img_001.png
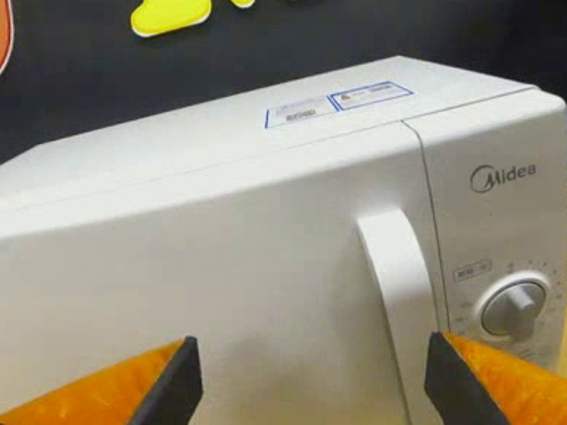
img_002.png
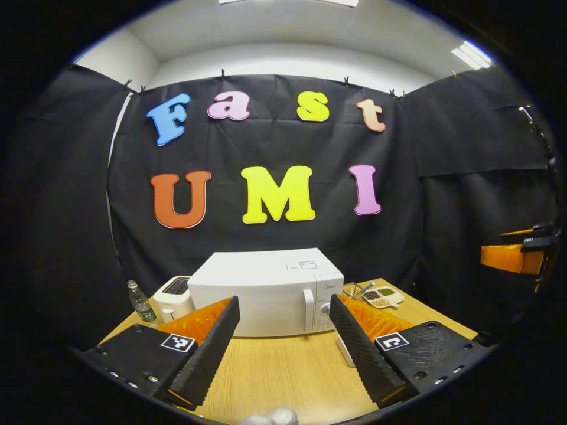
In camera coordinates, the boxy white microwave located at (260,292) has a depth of 401 millimeters.
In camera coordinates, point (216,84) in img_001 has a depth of 593 millimeters.
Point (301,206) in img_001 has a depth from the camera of 181 millimeters.
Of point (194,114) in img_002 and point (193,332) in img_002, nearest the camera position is point (193,332) in img_002.
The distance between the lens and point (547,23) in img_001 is 566 millimeters.
